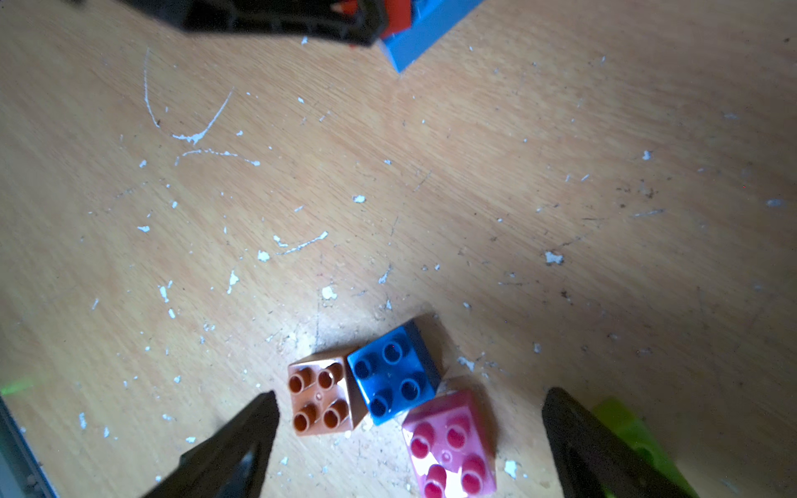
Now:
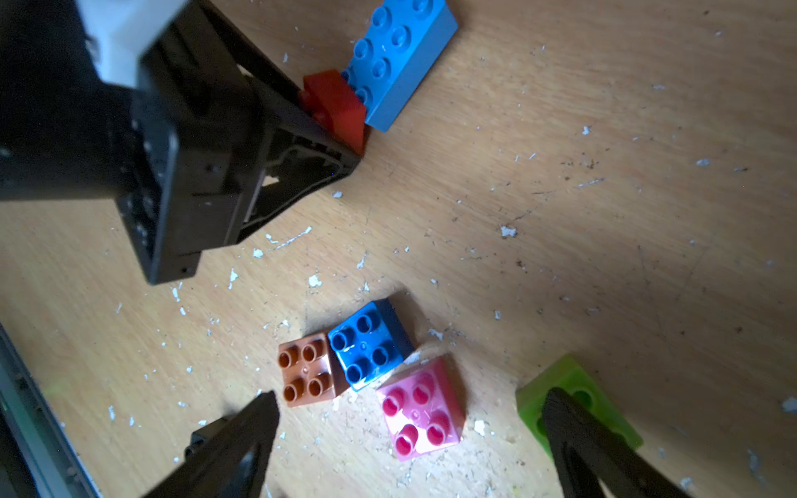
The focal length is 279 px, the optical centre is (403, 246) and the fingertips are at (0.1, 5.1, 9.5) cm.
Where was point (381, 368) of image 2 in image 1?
[409, 403]
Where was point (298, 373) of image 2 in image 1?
[310, 399]
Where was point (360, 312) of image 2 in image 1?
[388, 338]
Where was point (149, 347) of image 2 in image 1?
[130, 350]
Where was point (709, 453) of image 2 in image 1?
out of view
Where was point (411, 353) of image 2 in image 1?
[438, 383]
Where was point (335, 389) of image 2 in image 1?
[352, 419]
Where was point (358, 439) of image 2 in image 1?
[372, 471]
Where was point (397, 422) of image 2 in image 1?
[425, 463]
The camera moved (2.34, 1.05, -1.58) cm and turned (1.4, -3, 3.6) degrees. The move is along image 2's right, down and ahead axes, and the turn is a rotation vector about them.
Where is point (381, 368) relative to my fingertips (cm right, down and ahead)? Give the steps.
Same point in image 1: (409, 403)
Lens distortion: small
With the camera's turn undone = (409, 403) rotated by (-1.4, 3, -3.6) degrees = (434, 411)
Disparity in x = 434 - 381 = 53 px
Pixels from centre = 434 - 403 = 31 px
Depth = (focal length × move right - pixels from centre × move ahead) / disparity = (279 × 2.34 - 31 × (-1.58)) / 53 = (652.86 - (-48.98)) / 53 = 701.84 / 53 = 13.2 cm
Right of the camera ≈ -1.0 cm
Down from the camera ≈ 5.4 cm
Offset = (right, down, depth) - fingertips = (-1.0, 5.4, 13.2) - (0.1, 5.1, 9.5) = (-1.1, 0.3, 3.7) cm
If I closed now, would that point be between the fingertips? no
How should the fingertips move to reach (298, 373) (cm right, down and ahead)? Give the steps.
Same point in image 1: (310, 399)
Lens distortion: small
With the camera's turn undone = (310, 399) rotated by (-1.4, 3, -3.6) degrees = (335, 411)
Disparity in y = 411 - 373 = 38 px
Pixels from centre = 411 - 246 = 165 px
Depth = (focal length × move down - pixels from centre × move ahead) / disparity = (279 × 1.05 - 165 × (-1.58)) / 38 = (292.95 - (-260.7)) / 38 = 553.65 / 38 = 14.6 cm
Right of the camera ≈ -5.5 cm
Down from the camera ≈ 6.2 cm
Offset = (right, down, depth) - fingertips = (-5.5, 6.2, 14.6) - (0.1, 5.1, 9.5) = (-5.6, 1.1, 5.1) cm
If I closed now, would that point be between the fingertips? no
